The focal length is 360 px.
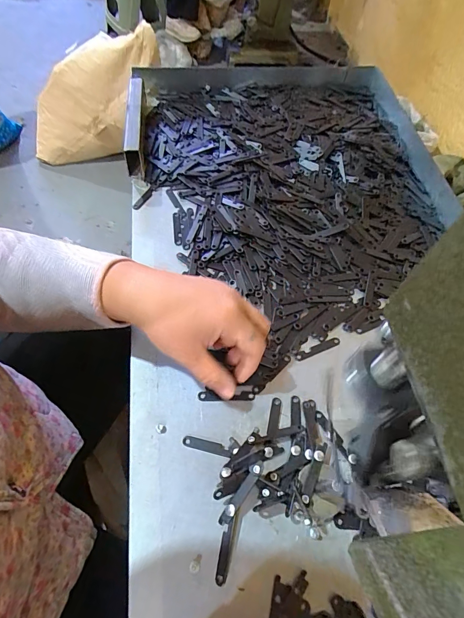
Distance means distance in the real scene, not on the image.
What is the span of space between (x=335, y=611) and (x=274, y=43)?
2498 mm

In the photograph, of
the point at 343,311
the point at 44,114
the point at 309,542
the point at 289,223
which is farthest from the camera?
the point at 44,114

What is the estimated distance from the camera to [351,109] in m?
0.57

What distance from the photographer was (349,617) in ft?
0.82

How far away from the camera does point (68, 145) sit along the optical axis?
1.56 m

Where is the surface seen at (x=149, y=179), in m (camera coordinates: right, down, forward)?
(-0.108, -0.169, 0.470)

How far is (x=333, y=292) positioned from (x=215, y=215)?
168 mm

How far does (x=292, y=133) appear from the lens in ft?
1.70

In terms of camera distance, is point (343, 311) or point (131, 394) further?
point (343, 311)

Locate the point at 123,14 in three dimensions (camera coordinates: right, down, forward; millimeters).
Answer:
(-597, -1617, 1986)

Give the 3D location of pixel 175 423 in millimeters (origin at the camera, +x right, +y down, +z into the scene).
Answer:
(-50, 102, 316)

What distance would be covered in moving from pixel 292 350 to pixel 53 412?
280 mm

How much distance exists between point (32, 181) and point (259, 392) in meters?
1.66

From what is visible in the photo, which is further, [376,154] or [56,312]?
[376,154]

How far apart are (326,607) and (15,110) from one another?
222.6 cm

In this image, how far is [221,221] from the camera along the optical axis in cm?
43.4

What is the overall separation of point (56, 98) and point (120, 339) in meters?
1.40

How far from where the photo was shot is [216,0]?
197.8cm

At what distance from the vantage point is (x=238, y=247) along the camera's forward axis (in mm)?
416

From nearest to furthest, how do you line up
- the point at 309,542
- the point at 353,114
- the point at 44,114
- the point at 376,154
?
1. the point at 309,542
2. the point at 376,154
3. the point at 353,114
4. the point at 44,114

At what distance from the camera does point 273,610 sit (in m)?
0.25

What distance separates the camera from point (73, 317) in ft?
1.03

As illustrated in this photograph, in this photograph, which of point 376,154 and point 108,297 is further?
point 376,154
